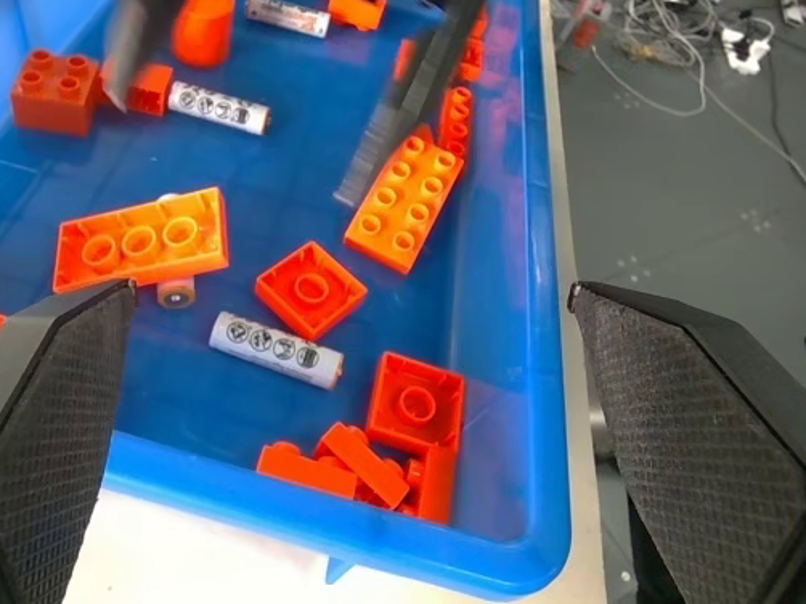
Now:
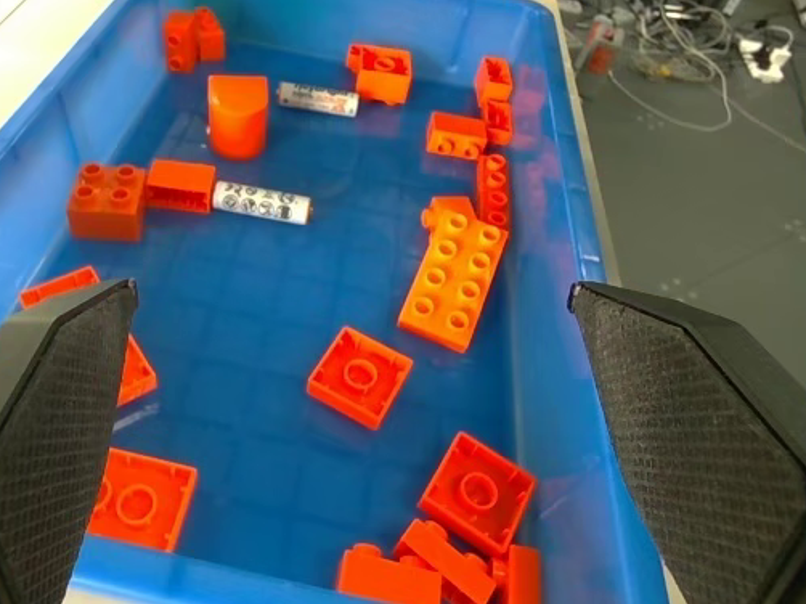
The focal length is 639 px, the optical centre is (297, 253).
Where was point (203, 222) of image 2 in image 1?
[156, 121]
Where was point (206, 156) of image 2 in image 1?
[164, 57]
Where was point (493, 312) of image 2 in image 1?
[441, 237]
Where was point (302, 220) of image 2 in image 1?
[259, 130]
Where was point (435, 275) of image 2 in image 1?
[386, 195]
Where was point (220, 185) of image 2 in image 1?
[177, 85]
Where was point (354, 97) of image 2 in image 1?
[324, 16]
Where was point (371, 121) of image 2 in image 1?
[340, 43]
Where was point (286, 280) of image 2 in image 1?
[235, 188]
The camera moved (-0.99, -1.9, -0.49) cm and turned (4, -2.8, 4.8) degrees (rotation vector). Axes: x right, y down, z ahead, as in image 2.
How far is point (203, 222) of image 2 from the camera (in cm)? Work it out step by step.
Match in image 1: (156, 121)
Lens distortion: small
Corrected for the turn = (156, 121) rotated by (-4, 2.8, -4.8) degrees = (181, 179)
Shift in y = 179 - 222 = -43 px
Pixels from centre = 179 - 253 = -74 px
Depth = (focal length * move down - pixels from centre * move ahead) / shift = (639 * (-1.9) - (-74) * (-0.49)) / (-43) = (-1214.1 - 36.26) / (-43) = -1250.36 / (-43) = 29.1 cm
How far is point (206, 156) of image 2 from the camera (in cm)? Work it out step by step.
Match in image 1: (164, 57)
Lens distortion: small
Corrected for the turn = (164, 57) rotated by (-4, 2.8, -4.8) degrees = (185, 117)
Shift in y = 117 - 156 = -39 px
Pixels from centre = 117 - 253 = -136 px
Depth = (focal length * move down - pixels from centre * move ahead) / shift = (639 * (-1.9) - (-136) * (-0.49)) / (-39) = (-1214.1 - 66.64) / (-39) = -1280.74 / (-39) = 32.8 cm
